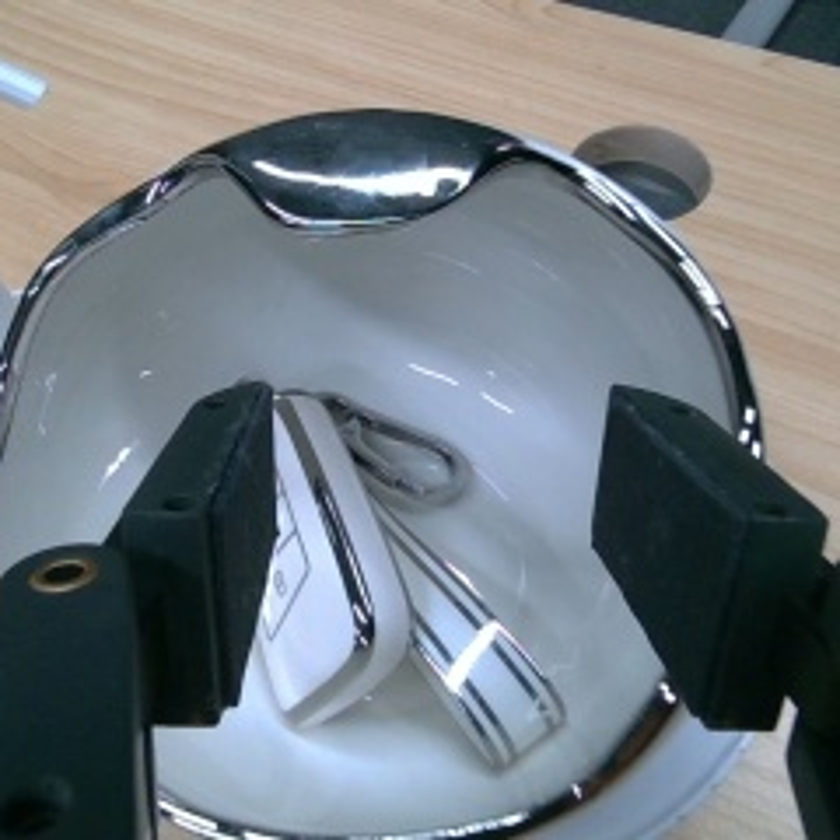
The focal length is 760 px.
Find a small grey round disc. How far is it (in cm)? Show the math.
Location: (659, 166)
Edge pixels: (605, 130), (703, 199)
Span in the image = √((703 - 605)² + (199 - 130)²) = 120 px
Actual span ≈ 4.6 cm
Distance = focal length · actual span / span in the image = 760 · 4.6 / 120 = 29.1 cm
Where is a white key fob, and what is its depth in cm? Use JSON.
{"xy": [327, 565], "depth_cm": 15.2}
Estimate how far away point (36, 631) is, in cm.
6.1
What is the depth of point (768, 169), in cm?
26.8
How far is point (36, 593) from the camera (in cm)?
6.5
